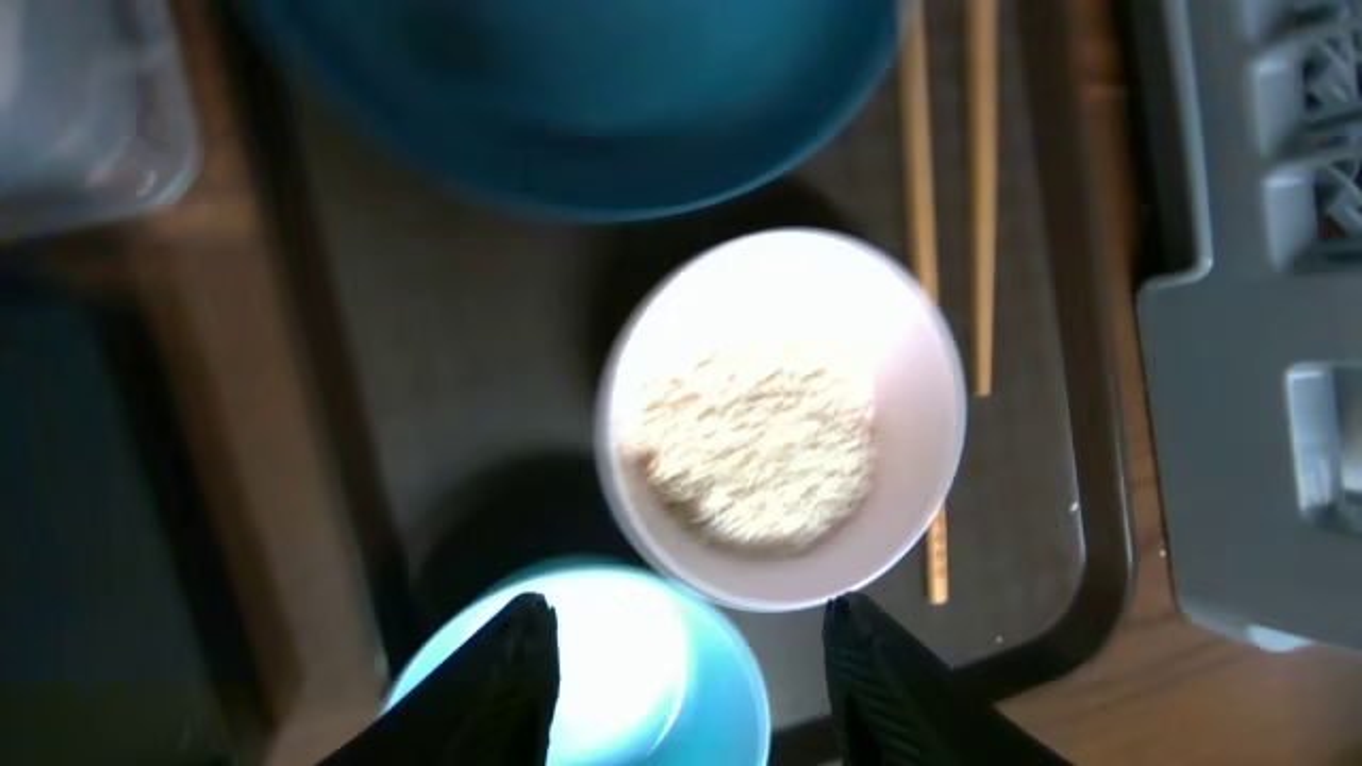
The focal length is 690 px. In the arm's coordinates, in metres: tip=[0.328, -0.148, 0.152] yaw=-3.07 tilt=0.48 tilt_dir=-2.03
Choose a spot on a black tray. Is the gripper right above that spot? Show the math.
Black tray: at (456, 369)
Spot straight below the gripper: (572, 456)
Gap right in the image ≈ -0.039 m
Gap up in the image ≈ 0.031 m
Image right, in the arm's axes = (cos(yaw), sin(yaw)) = (cos(-3.07), sin(-3.07)) = (-0.997, -0.072)
Image up, in the arm's axes = (-sin(yaw), cos(yaw)) = (0.072, -0.997)
Move = gap right × image right + gap up × image up = -0.039 × (-0.997, -0.072) + 0.031 × (0.072, -0.997) = (0.041, -0.028) m
New position = tip + move = (0.328, -0.148) + (0.041, -0.028) = (0.369, -0.176) m
Distance to move = √(0.041² + (-0.028)²) = 0.050 m
Lined up (within 0.02 m)? 0.050 ≥ 0.02, so no
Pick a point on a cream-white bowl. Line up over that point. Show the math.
Cream-white bowl: at (792, 286)
Spot straight below the gripper: (572, 456)
Gap right in the image ≈ 0.072 m
Gap up in the image ≈ 0.060 m
Image right, in the arm's axes = (cos(yaw), sin(yaw)) = (cos(-3.07), sin(-3.07)) = (-0.997, -0.072)
Image up, in the arm's axes = (-sin(yaw), cos(yaw)) = (0.072, -0.997)
Move = gap right × image right + gap up × image up = 0.072 × (-0.997, -0.072) + 0.060 × (0.072, -0.997) = (-0.067, -0.065) m
New position = tip + move = (0.328, -0.148) + (-0.067, -0.065) = (0.261, -0.213) m
Distance to move = √((-0.067)² + (-0.065)²) = 0.093 m
Lined up to begin with (within 0.02 m)? 0.093 ≥ 0.02, so no
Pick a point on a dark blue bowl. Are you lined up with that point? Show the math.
Dark blue bowl: at (592, 109)
Spot straight below the gripper: (572, 456)
Gap right in the image ≈ 0.007 m
Gap up in the image ≈ 0.121 m
Image right, in the arm's axes = (cos(yaw), sin(yaw)) = (cos(-3.07), sin(-3.07)) = (-0.997, -0.072)
Image up, in the arm's axes = (-sin(yaw), cos(yaw)) = (0.072, -0.997)
Move = gap right × image right + gap up × image up = 0.007 × (-0.997, -0.072) + 0.121 × (0.072, -0.997) = (0.002, -0.121) m
New position = tip + move = (0.328, -0.148) + (0.002, -0.121) = (0.330, -0.269) m
Distance to move = √(0.002² + (-0.121)²) = 0.121 m
Lined up (within 0.02 m)? 0.121 ≥ 0.02, so no
